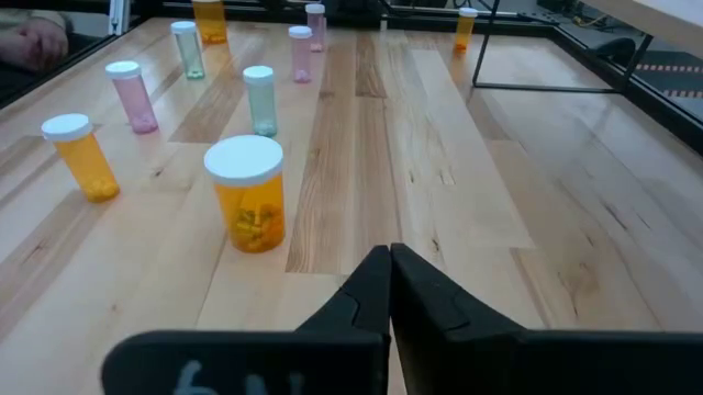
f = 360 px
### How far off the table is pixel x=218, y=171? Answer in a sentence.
Its height is 7 centimeters.

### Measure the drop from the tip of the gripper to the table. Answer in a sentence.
The drop is 10 centimeters.

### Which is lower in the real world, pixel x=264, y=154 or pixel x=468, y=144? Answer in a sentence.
It's pixel x=468, y=144.

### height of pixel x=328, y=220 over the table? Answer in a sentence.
Its height is 0 centimeters.

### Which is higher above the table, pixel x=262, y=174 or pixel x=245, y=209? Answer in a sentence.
Pixel x=262, y=174 is higher.

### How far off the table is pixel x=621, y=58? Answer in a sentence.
It's 2 centimeters up.

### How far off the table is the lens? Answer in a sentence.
The camera is at 19 centimeters.

